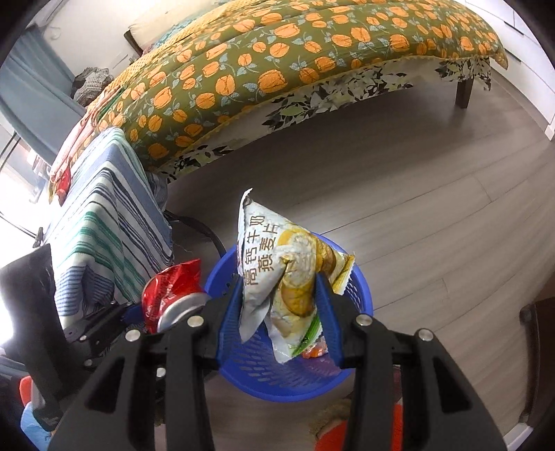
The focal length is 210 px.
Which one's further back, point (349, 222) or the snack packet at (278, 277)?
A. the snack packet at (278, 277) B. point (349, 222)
B. point (349, 222)
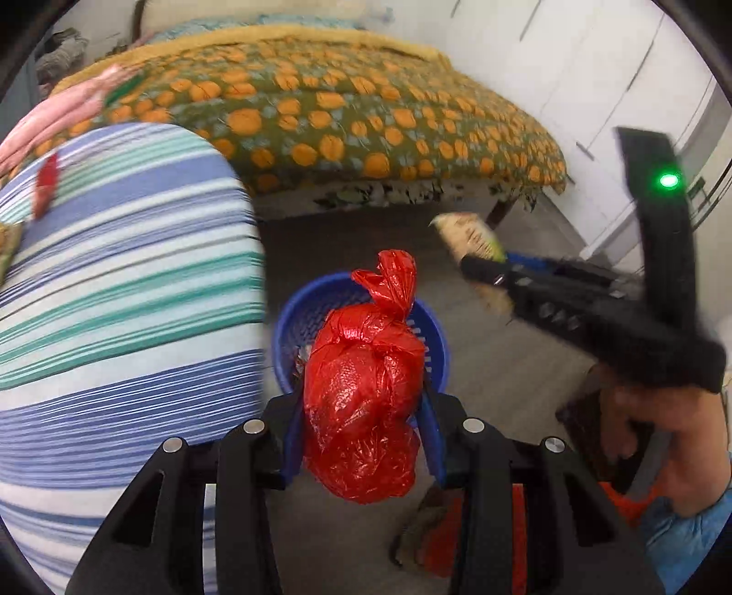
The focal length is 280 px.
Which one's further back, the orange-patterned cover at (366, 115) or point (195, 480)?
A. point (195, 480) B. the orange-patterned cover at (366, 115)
B. the orange-patterned cover at (366, 115)
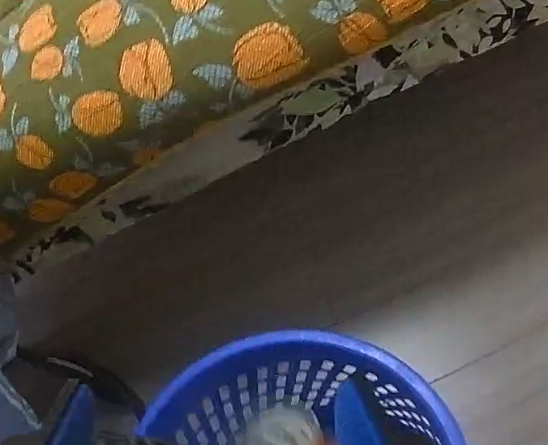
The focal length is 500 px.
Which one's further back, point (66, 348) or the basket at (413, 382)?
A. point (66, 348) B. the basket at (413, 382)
A. point (66, 348)
